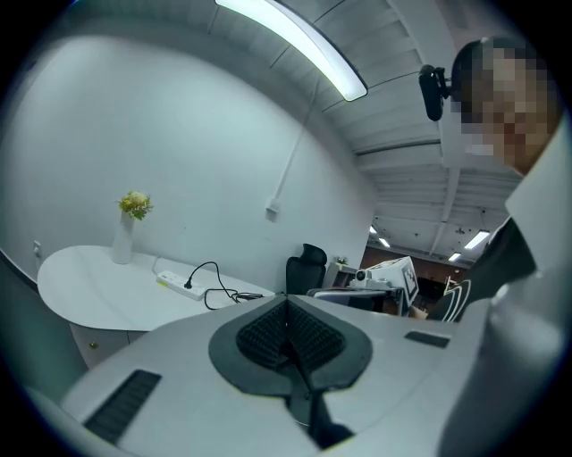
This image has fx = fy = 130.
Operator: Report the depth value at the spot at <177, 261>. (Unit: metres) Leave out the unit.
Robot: 0.704
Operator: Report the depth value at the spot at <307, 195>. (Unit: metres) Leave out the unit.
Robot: 1.255
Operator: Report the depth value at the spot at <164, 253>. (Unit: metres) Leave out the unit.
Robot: 0.653
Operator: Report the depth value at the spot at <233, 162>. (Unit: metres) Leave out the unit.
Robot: 0.837
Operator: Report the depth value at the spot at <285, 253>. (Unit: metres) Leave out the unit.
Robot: 1.193
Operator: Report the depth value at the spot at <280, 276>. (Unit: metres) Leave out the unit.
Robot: 1.186
